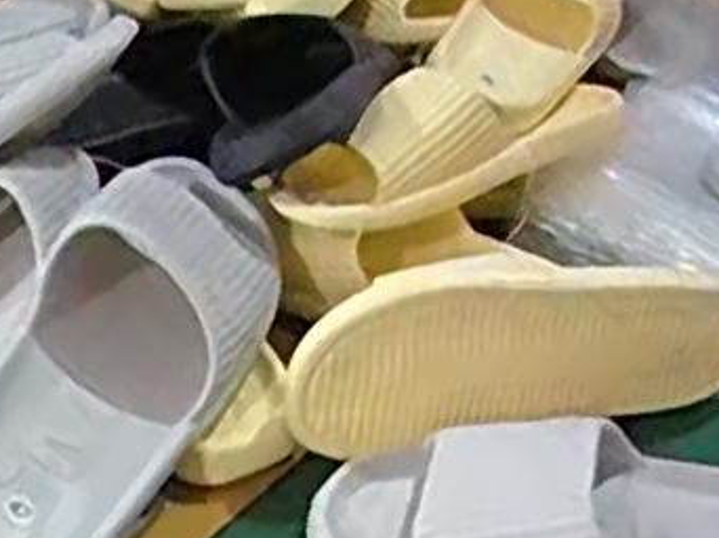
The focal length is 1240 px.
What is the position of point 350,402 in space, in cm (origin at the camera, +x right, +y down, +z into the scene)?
(-0.4, 6.6, 61.8)

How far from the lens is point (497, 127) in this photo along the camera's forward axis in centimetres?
71.3

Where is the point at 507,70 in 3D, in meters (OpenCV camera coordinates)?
(0.098, -0.132, 0.815)

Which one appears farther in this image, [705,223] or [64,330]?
[705,223]

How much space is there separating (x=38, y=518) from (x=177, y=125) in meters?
0.397

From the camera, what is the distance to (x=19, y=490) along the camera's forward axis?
1.805ft

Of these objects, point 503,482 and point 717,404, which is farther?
point 717,404

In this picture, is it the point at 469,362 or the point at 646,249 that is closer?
the point at 469,362

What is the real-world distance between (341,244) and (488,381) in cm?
11.2

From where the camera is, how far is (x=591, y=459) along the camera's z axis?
1.863 ft

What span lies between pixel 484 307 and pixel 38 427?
21.6 cm

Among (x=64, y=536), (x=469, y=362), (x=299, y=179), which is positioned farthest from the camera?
(x=299, y=179)

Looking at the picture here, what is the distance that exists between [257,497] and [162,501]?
0.045 meters

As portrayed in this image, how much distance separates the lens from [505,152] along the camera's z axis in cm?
71.5

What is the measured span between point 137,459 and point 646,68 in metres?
0.602

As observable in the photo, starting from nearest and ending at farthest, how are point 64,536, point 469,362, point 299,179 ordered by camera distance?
point 64,536, point 469,362, point 299,179

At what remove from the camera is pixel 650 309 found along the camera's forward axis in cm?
63.1

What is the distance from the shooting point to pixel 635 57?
1023mm

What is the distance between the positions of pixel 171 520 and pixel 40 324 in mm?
110

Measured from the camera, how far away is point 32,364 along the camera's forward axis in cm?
58.0

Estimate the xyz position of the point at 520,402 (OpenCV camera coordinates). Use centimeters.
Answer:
(8.5, 7.0, 65.1)

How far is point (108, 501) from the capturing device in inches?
22.25

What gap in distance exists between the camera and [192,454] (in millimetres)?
611
